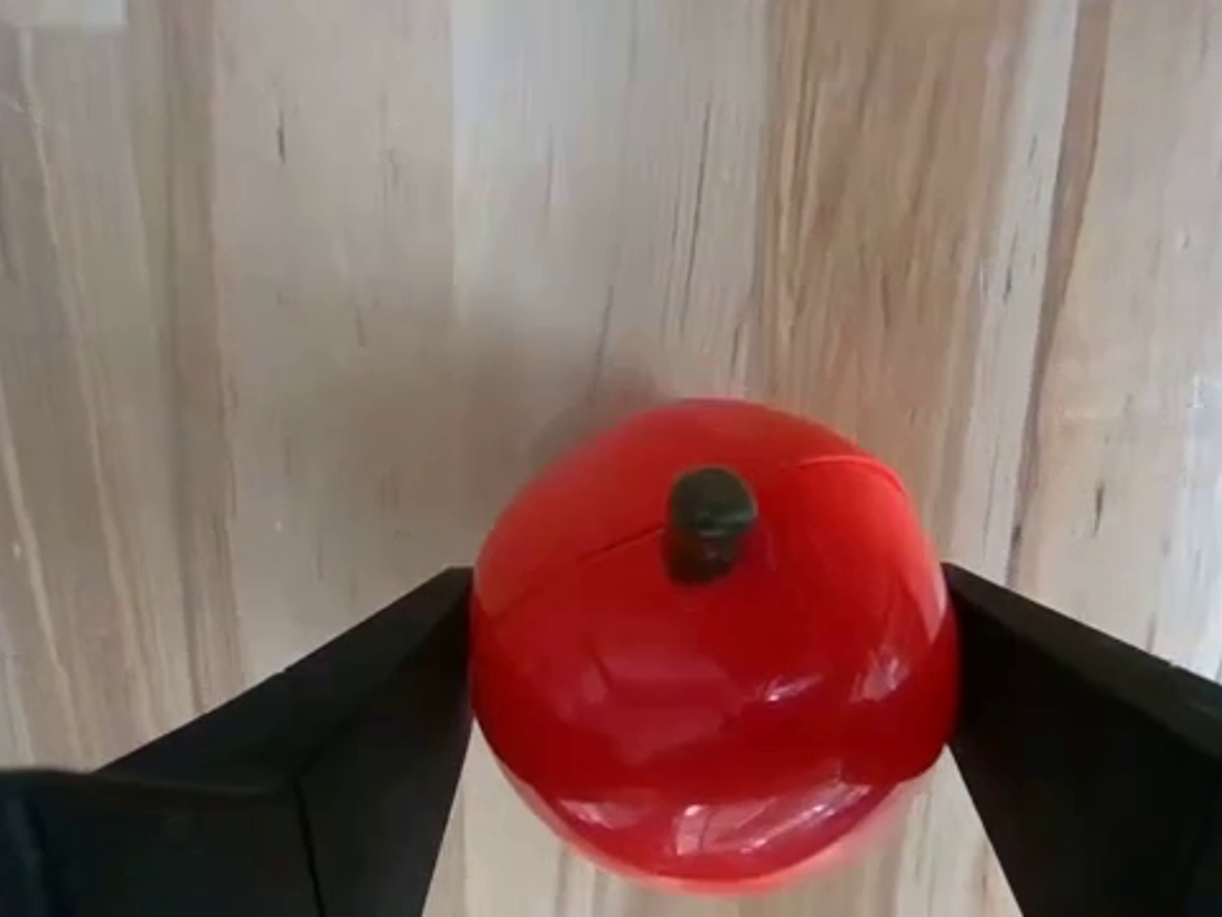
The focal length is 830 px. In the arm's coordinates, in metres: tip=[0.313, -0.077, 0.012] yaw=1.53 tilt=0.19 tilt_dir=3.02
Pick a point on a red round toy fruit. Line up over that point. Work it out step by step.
Red round toy fruit: pixel (709, 635)
Spot straight below the gripper: (710, 602)
Offset right in the image ≈ -0.003 m
Offset up in the image ≈ 0.007 m, ignoring height (the point only appears below the landing spot because of the viewpoint)
Image right, in the arm's axes = (cos(yaw), sin(yaw)) = (cos(1.53), sin(1.53)) = (0.041, 0.999)
Image up, in the arm's axes = (-sin(yaw), cos(yaw)) = (-0.999, 0.041)
Move = offset right * image right + offset up * image up = -0.003 * (0.041, 0.999) + 0.007 * (-0.999, 0.041) = (-0.007, -0.003) m
Goal = tip + move = (0.313, -0.077) + (-0.007, -0.003) = (0.306, -0.080) m
Distance to move = sqrt((-0.007)^2 + (-0.003)^2) = 0.008 m
Already lined up (within 0.02 m)? 0.008 < 0.02, so yes
